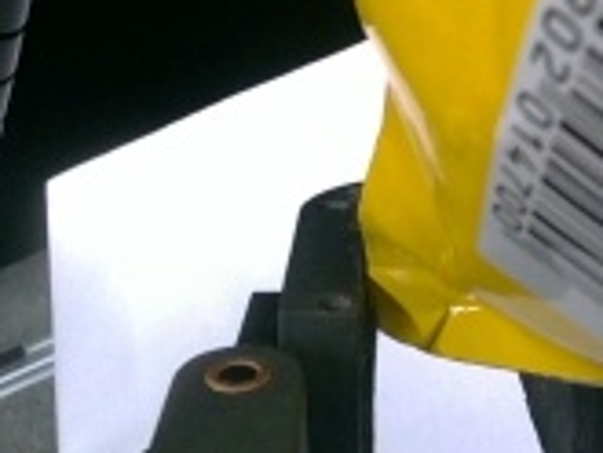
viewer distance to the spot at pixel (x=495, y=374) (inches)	9.8
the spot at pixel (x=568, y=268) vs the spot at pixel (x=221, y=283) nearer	spot at pixel (x=568, y=268)
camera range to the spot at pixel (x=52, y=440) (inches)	46.1
